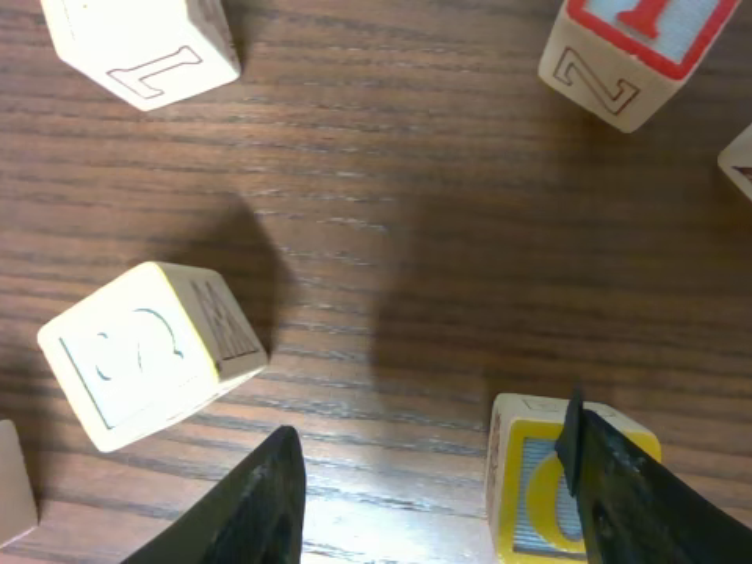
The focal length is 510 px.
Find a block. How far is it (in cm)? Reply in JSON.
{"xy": [152, 347], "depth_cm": 10.3}
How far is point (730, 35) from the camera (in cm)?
13.1
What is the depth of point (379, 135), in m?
0.134
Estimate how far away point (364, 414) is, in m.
0.130
